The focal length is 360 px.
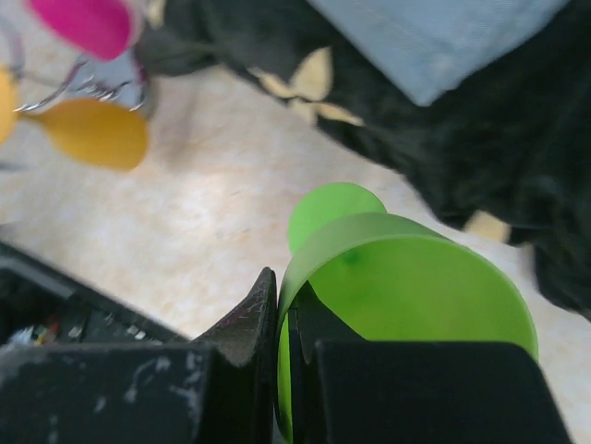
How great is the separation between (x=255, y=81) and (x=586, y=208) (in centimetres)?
34.2

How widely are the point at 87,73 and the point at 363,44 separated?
0.44 meters

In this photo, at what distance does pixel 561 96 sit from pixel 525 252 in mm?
230

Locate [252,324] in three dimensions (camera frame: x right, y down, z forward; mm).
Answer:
(-10, 24, 88)

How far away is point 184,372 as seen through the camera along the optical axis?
0.105ft

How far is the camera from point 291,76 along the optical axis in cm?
34.2

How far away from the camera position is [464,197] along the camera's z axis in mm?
332

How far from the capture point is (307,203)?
269 millimetres

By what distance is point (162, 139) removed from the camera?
0.53 metres

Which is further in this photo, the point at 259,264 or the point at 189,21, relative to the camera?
the point at 259,264

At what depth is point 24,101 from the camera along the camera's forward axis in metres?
0.59

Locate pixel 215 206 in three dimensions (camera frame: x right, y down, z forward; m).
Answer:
(-0.113, -0.026, 0.515)

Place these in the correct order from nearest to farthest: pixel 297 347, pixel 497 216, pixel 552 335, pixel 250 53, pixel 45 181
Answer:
1. pixel 297 347
2. pixel 497 216
3. pixel 250 53
4. pixel 552 335
5. pixel 45 181

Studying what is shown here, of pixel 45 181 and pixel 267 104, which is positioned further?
pixel 45 181

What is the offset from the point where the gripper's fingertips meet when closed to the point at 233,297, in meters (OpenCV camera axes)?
(-0.085, 0.083, 0.370)

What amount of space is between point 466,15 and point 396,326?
0.19 m

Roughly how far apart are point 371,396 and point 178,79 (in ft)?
1.83

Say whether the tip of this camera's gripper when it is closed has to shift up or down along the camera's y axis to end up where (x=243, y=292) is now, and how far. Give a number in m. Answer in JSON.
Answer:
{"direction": "down", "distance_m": 0.076}

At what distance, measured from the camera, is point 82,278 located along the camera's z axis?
59.1 cm

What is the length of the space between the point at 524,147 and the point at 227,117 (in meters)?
0.36

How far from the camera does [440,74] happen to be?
9.37 inches

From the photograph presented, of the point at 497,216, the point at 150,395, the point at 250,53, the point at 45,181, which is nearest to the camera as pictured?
the point at 150,395

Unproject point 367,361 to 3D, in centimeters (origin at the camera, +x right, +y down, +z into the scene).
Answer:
(0.7, 1.2, 3.3)

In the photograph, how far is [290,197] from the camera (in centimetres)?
48.4

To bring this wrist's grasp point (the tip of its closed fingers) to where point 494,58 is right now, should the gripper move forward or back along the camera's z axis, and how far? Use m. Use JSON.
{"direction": "forward", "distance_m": 0.094}

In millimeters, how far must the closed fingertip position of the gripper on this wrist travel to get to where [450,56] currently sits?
184

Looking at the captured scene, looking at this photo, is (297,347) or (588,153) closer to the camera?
(297,347)
